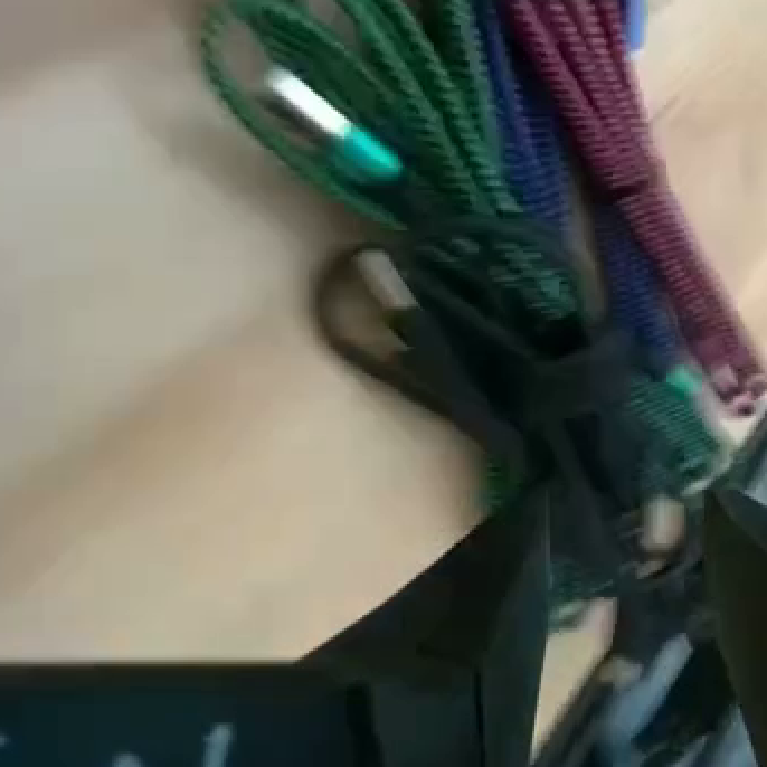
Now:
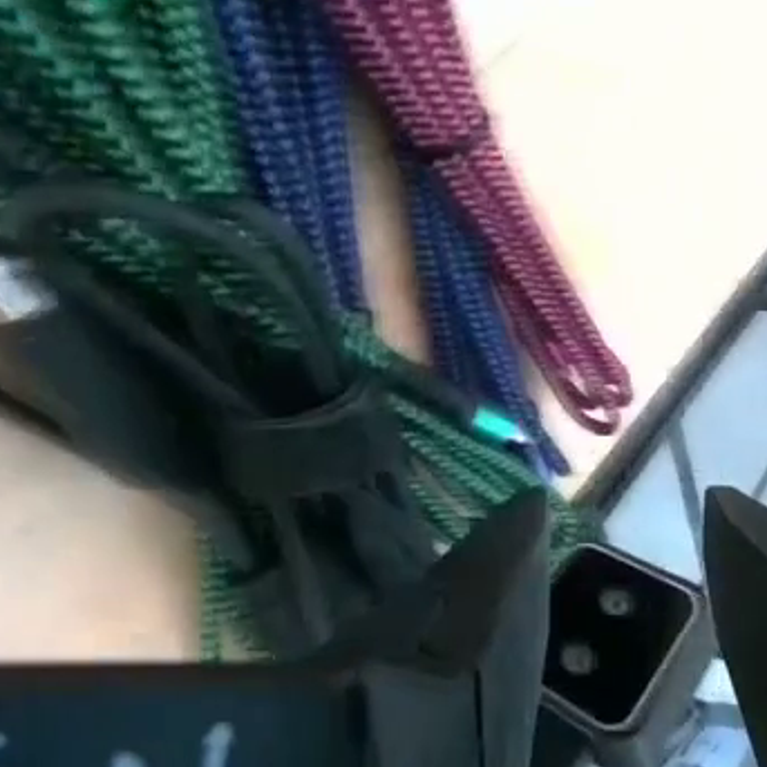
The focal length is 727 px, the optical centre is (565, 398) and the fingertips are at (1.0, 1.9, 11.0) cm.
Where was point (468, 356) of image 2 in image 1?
[643, 352]
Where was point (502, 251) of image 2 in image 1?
[666, 266]
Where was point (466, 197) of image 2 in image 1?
[643, 224]
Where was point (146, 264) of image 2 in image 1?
[465, 263]
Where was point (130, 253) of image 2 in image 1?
[459, 256]
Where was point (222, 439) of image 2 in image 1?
[512, 381]
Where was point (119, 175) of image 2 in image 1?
[464, 211]
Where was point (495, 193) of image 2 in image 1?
[663, 220]
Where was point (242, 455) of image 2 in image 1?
[526, 389]
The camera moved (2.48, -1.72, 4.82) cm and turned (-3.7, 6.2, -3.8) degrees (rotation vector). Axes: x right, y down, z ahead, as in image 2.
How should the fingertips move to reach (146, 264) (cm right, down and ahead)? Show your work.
In image 1: (465, 263)
Lens distortion: small
With the camera's turn undone = (465, 263) rotated by (3.7, -6.2, 3.8) degrees = (392, 201)
Disparity in x = 392 - 146 = 246 px
Pixels from centre = 392 - 565 = -173 px
Depth = (focal length * move right - pixels from centre * move ahead) / disparity = (727 * 2.48 - (-173) * 4.82) / 246 = (1802.96 - (-833.86)) / 246 = 2636.82 / 246 = 10.7 cm
Right of the camera = (x - centre x) * depth / focal length = (146 - 565) * 10.7 / 727 = -6.2 cm
Down from the camera = (y - centre y) * depth / focal length = (264 - 398) * 10.7 / 727 = -2.0 cm
Offset = (right, down, depth) - fingertips = (-6.2, -2.0, 10.7) - (1.0, 1.9, 11.0) = (-7.2, -3.9, -0.3) cm
Between the fingers? no
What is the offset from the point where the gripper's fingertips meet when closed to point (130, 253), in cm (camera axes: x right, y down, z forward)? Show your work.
In image 1: (459, 256)
Lens distortion: small
With the camera's turn undone = (459, 256) rotated by (3.7, -6.2, 3.8) degrees = (386, 193)
Disparity in x = 386 - 130 = 256 px
Pixels from centre = 386 - 565 = -179 px
Depth = (focal length * move right - pixels from centre * move ahead) / disparity = (727 * 2.48 - (-179) * 4.82) / 256 = (1802.96 - (-862.78)) / 256 = 2665.74 / 256 = 10.4 cm
Right of the camera = (x - centre x) * depth / focal length = (130 - 565) * 10.4 / 727 = -6.2 cm
Down from the camera = (y - centre y) * depth / focal length = (253 - 398) * 10.4 / 727 = -2.1 cm
Offset = (right, down, depth) - fingertips = (-6.2, -2.1, 10.4) - (1.0, 1.9, 11.0) = (-7.2, -4.0, -0.6) cm
Between the fingers? no
